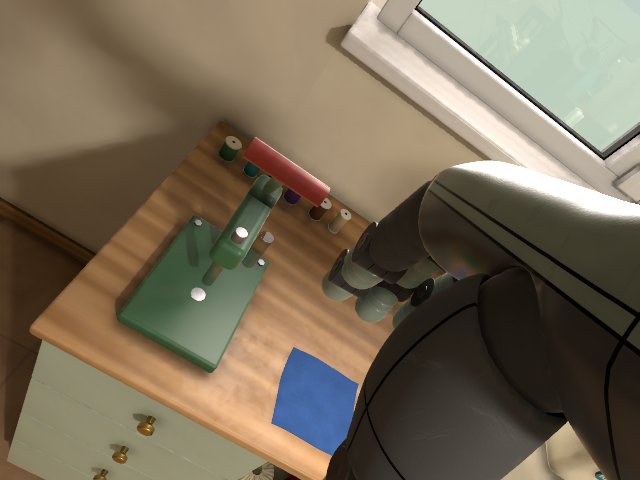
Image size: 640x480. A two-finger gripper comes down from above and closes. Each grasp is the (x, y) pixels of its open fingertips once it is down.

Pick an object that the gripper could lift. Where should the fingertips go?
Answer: [[330, 215], [346, 229]]

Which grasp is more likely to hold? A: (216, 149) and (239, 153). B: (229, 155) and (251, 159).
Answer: A

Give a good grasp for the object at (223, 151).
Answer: [[215, 145], [239, 159]]

